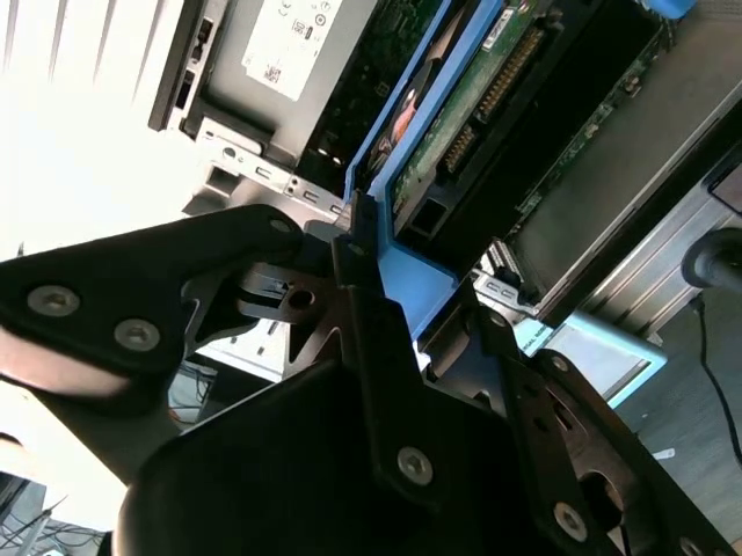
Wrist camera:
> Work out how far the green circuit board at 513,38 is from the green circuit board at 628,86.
40.0 cm
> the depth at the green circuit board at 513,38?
11.2 cm
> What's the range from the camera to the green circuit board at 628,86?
43.0 cm
